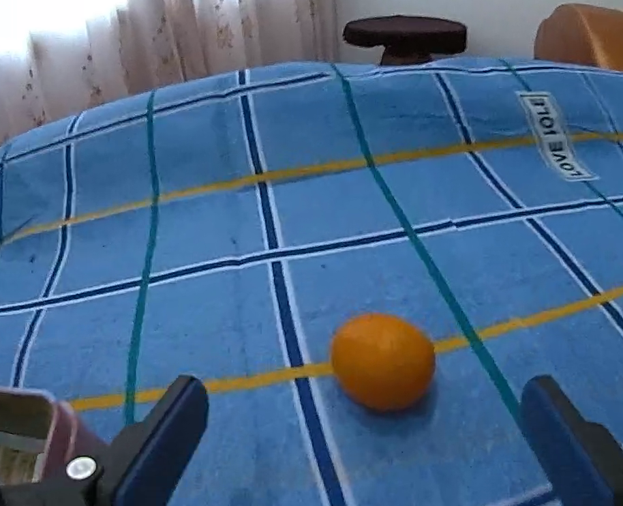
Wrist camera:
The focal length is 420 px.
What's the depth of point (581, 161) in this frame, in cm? 28 centimetres
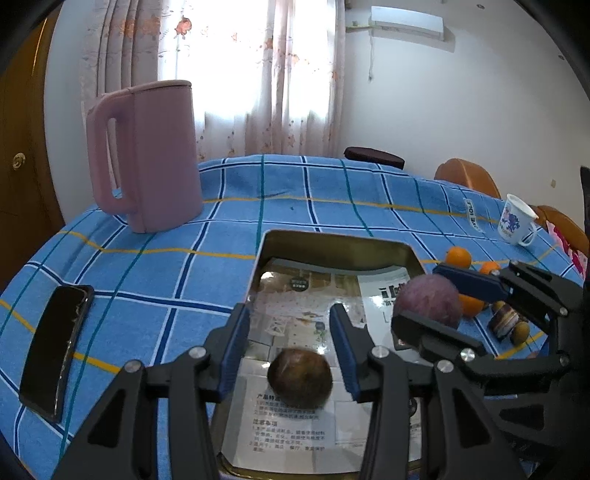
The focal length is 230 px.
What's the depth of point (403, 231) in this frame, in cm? 32 centimetres
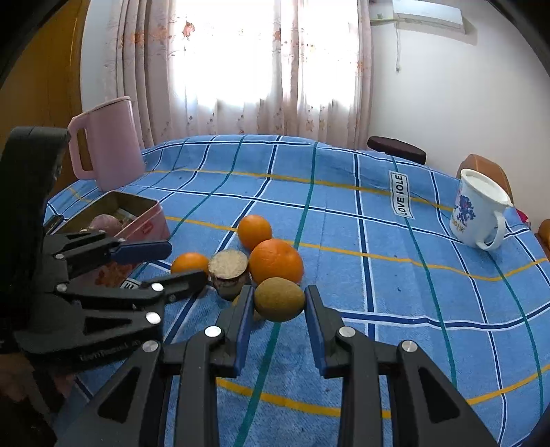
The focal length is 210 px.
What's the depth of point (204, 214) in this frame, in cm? 28 centimetres
